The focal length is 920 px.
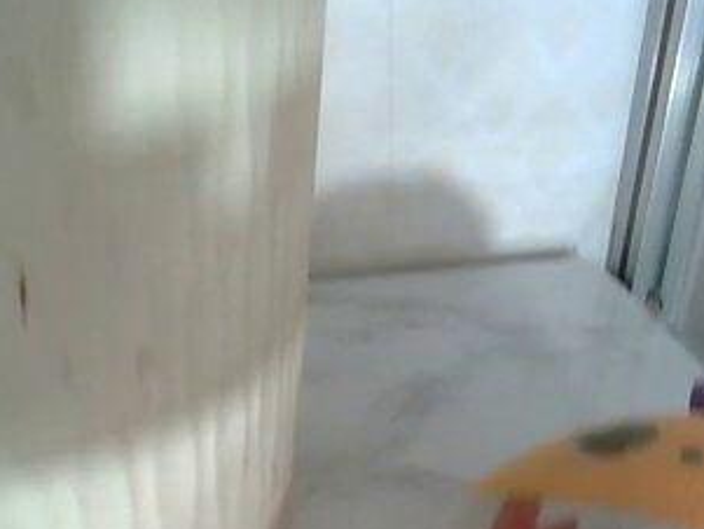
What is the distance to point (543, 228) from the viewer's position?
1.824ft

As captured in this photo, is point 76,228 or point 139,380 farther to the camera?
point 139,380

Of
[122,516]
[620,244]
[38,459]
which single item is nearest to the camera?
[38,459]

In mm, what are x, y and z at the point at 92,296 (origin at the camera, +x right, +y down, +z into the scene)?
(-53, 6, 184)

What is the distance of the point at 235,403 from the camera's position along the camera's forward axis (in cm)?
23.5

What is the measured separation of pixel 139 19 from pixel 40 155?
0.104ft

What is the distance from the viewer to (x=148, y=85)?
0.591 ft

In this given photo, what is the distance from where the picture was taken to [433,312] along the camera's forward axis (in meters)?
0.485

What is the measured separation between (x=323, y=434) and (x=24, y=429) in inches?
8.38

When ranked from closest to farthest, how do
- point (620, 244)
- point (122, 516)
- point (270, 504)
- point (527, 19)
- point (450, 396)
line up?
point (122, 516) → point (270, 504) → point (450, 396) → point (527, 19) → point (620, 244)

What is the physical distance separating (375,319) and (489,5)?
0.557 ft

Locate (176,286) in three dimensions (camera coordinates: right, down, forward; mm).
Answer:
(-39, 5, 201)

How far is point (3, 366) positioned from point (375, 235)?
366 mm

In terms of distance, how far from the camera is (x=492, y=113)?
52.0 cm

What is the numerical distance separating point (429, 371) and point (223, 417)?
8.40 inches

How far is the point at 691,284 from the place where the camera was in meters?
0.541

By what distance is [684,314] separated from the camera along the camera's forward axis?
0.545 m

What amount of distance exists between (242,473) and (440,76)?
30.6 centimetres

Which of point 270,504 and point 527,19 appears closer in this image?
point 270,504

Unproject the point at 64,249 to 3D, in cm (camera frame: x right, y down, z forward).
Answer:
(-5.6, -0.3, 17.5)

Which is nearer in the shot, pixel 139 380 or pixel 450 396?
pixel 139 380

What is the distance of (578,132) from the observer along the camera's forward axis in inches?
21.10

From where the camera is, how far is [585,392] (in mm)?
422
